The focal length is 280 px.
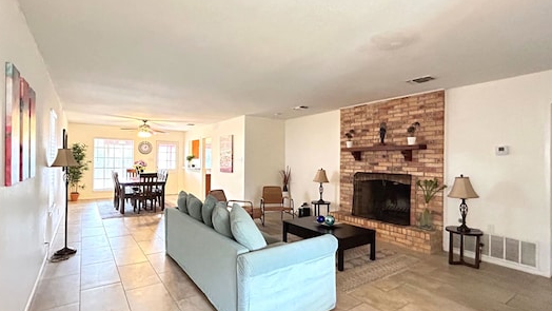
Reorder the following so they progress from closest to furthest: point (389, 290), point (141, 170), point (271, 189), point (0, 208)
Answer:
point (0, 208) → point (389, 290) → point (271, 189) → point (141, 170)

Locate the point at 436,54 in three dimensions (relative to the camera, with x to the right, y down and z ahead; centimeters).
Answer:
(162, -102, 292)

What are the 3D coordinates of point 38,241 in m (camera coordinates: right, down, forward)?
(-2.47, 0.90, 2.86)

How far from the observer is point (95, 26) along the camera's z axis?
2347 mm

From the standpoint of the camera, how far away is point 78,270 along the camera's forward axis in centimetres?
327

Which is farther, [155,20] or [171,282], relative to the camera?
[171,282]

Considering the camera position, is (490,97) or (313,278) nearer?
(313,278)

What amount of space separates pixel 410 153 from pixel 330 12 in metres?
3.26

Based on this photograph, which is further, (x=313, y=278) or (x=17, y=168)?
(x=313, y=278)

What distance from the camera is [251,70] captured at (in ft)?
11.2

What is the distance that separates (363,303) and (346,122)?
12.7ft

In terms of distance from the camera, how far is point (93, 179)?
8.89 m

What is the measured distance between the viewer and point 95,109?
5916 mm

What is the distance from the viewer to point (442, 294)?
2.84m

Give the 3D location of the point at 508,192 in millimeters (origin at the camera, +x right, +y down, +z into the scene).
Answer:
(3011, 483, 3715)

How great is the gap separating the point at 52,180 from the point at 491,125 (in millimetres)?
6218

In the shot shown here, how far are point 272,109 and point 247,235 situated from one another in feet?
13.2

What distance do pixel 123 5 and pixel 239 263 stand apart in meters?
2.03

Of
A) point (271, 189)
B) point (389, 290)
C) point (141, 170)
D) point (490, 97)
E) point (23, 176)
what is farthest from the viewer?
point (141, 170)

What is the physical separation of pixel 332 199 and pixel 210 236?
4.06 meters

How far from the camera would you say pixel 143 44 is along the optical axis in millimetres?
2696

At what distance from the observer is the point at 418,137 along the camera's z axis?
4.60 metres

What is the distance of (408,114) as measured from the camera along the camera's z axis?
15.6 feet
